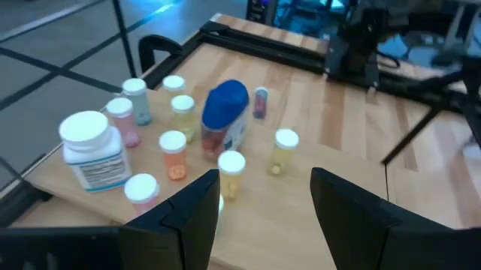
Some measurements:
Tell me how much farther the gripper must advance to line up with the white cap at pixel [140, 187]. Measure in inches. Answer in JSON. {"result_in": 3.3}
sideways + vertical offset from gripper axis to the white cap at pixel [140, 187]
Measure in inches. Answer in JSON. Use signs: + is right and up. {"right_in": -3.8, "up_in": -2.2}
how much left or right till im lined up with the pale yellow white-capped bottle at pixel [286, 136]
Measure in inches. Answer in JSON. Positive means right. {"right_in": 1.5}
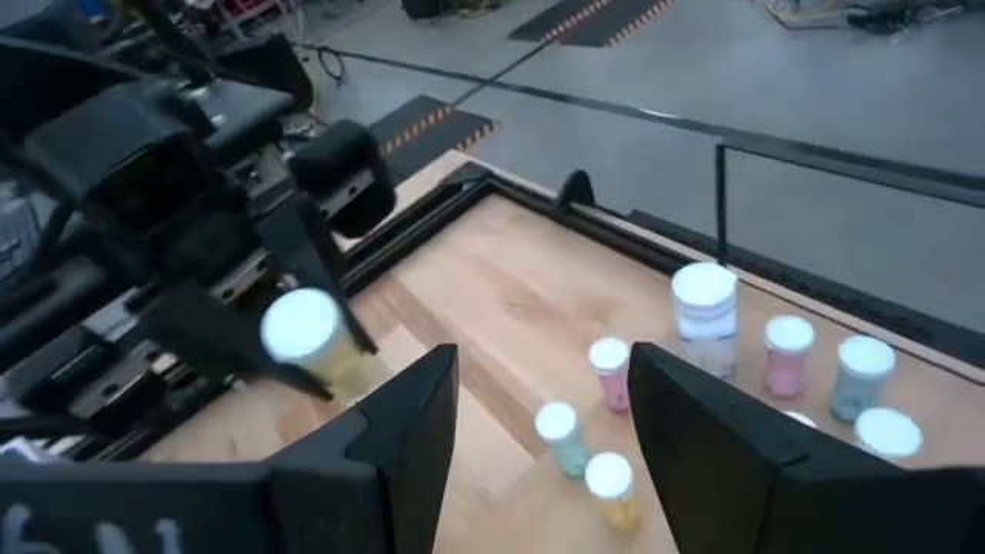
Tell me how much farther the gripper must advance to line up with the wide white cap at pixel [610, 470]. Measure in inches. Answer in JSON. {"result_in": 5.3}
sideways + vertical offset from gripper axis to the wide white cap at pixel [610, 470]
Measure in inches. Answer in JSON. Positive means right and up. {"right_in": 2.1, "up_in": -5.8}
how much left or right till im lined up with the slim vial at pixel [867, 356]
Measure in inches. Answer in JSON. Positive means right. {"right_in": 7.9}
